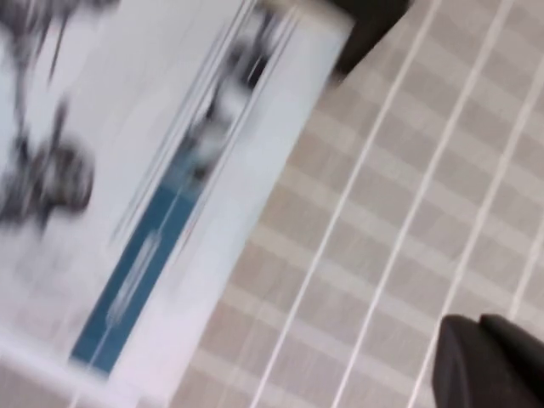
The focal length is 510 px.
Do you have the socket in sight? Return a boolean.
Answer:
false
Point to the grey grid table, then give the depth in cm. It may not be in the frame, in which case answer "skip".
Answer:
(382, 213), 36 centimetres
